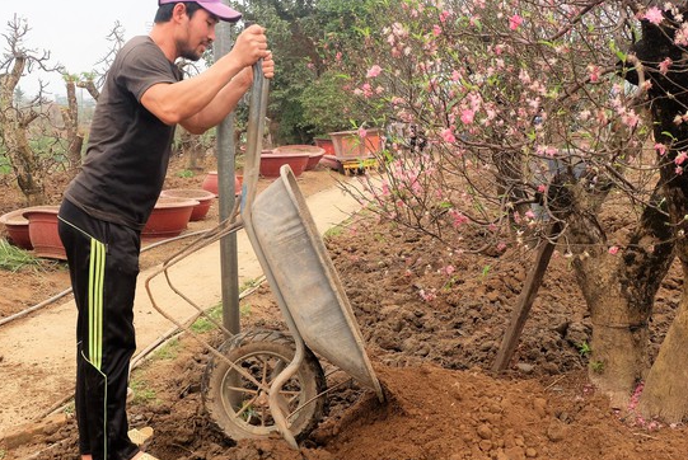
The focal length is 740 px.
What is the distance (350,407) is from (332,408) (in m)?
0.13

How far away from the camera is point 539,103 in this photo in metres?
3.24

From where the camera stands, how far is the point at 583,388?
11.9ft

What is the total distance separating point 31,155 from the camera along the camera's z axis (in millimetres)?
8349

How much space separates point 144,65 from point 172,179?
1073 cm

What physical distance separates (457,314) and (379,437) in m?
1.96

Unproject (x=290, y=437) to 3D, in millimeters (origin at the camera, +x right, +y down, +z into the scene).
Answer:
(-215, 838, 3006)

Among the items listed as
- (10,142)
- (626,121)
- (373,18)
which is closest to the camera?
(626,121)

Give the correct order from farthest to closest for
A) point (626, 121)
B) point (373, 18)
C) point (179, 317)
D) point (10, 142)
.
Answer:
point (373, 18), point (10, 142), point (179, 317), point (626, 121)

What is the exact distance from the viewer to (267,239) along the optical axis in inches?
117

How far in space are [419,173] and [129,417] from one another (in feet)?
6.23

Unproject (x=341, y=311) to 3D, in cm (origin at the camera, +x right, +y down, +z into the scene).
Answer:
(-1, 32, 288)

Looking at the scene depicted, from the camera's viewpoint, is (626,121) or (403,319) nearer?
(626,121)

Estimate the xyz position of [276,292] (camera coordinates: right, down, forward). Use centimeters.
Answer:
(-27, 26, 302)

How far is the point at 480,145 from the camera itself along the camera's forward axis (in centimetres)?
288

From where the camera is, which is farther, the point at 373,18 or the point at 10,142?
the point at 373,18

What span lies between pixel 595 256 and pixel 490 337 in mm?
1111

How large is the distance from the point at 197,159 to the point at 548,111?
41.2 feet

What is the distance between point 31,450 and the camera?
140 inches

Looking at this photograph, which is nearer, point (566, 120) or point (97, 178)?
point (97, 178)

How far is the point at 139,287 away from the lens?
259 inches

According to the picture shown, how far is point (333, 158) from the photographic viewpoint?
15.4 meters

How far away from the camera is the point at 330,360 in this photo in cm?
299
